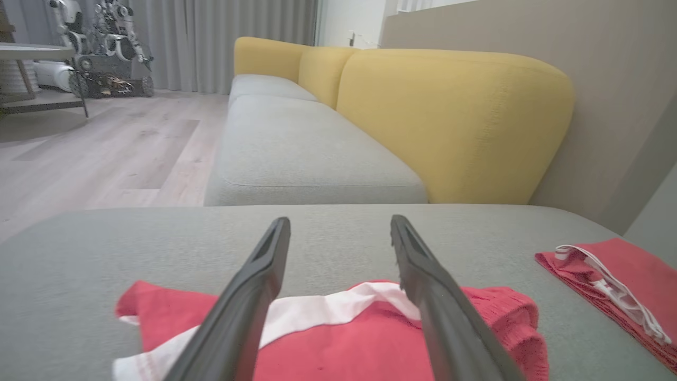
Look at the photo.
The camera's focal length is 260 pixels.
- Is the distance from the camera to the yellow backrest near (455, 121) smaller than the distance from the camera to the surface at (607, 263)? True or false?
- False
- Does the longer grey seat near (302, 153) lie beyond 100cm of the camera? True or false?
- False
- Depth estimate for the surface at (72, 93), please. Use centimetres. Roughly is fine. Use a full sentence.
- The surface at (72, 93) sits 223cm from the camera.
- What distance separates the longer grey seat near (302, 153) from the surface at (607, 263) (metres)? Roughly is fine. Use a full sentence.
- The actual distance between the longer grey seat near (302, 153) and the surface at (607, 263) is close to 0.60m.
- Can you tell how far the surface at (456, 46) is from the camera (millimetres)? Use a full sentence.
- From the viewpoint of this photo, the surface at (456, 46) is 1060mm away.
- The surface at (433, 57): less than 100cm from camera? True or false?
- True
